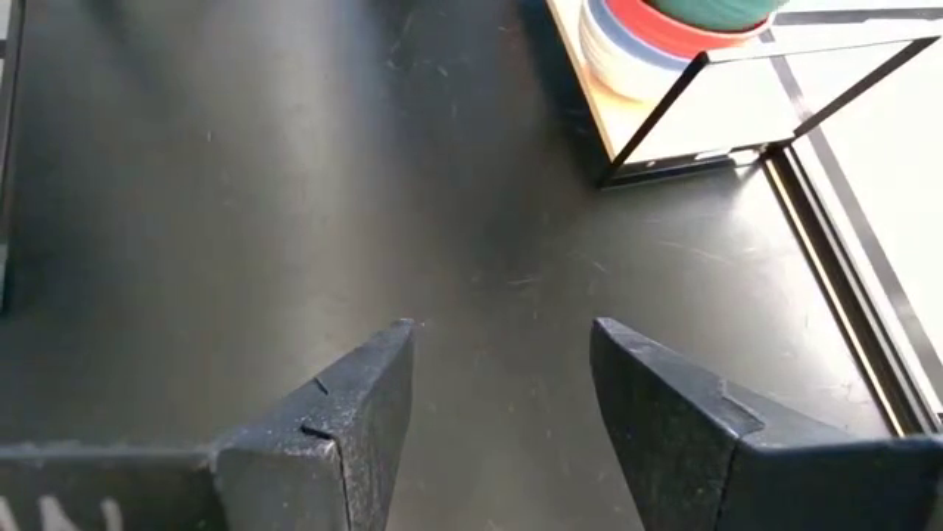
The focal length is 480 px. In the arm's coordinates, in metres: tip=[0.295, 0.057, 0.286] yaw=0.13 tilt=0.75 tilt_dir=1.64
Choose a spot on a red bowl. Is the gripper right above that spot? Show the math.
Red bowl: pixel (675, 37)
Going straight down, the gripper lands at: (457, 429)
Error right in the picture ≈ 0.156 m
Error up in the picture ≈ 0.277 m
Picture right, in the arm's axes = (cos(yaw), sin(yaw)) = (cos(0.13), sin(0.13)) = (0.992, 0.130)
Picture up, in the arm's axes = (-sin(yaw), cos(yaw)) = (-0.130, 0.992)
Move = error right × picture right + error up × picture up = 0.156 × (0.992, 0.130) + 0.277 × (-0.130, 0.992) = (0.119, 0.295) m
Target = tip + move = (0.295, 0.057) + (0.119, 0.295) = (0.414, 0.352) m
Length of the move = √(0.119² + 0.295²) = 0.318 m
Lined up (within 0.02 m)? 0.318 ≥ 0.02, so no
